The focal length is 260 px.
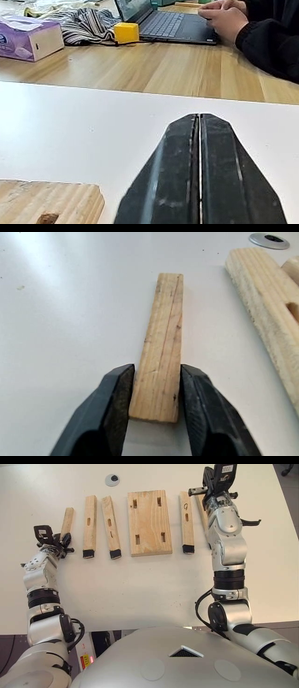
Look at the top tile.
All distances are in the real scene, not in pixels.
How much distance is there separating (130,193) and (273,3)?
794 mm

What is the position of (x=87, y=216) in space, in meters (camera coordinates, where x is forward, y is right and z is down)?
(0.211, -0.047, 0.081)

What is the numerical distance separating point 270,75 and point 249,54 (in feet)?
0.24

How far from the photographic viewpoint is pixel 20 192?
23.1cm

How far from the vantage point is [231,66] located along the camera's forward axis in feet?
1.85

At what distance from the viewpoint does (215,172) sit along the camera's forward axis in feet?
0.20

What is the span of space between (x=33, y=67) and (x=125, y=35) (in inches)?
9.01

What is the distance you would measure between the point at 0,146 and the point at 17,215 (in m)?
0.14

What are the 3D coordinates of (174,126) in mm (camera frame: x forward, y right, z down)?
(81, 8, 5)

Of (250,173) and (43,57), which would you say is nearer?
(250,173)

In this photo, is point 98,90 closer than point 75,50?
Yes

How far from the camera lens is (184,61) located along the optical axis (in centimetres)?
58.6

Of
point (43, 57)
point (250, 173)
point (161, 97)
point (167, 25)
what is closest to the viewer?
point (250, 173)

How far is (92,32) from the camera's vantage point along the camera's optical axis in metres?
0.68

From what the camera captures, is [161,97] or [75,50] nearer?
[161,97]

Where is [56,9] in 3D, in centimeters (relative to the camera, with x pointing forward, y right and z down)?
(86.9, -28.0, -31.8)

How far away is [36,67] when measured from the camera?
1.809ft

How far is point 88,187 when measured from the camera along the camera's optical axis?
227 millimetres

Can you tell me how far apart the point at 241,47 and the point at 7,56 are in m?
0.50

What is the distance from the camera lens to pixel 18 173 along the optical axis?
293mm

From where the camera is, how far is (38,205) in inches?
8.53

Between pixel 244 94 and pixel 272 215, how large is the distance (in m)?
0.43

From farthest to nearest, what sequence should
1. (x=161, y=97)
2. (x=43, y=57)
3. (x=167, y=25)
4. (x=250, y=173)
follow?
(x=167, y=25) → (x=43, y=57) → (x=161, y=97) → (x=250, y=173)
